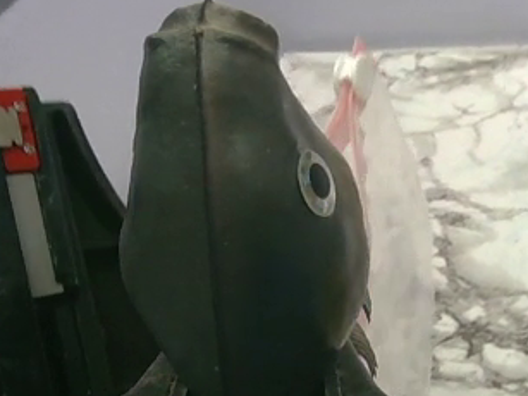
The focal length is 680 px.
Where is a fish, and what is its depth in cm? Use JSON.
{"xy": [243, 243], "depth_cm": 9.7}
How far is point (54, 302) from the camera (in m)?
0.158
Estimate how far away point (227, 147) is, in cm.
9.3
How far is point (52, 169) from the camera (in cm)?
15.9
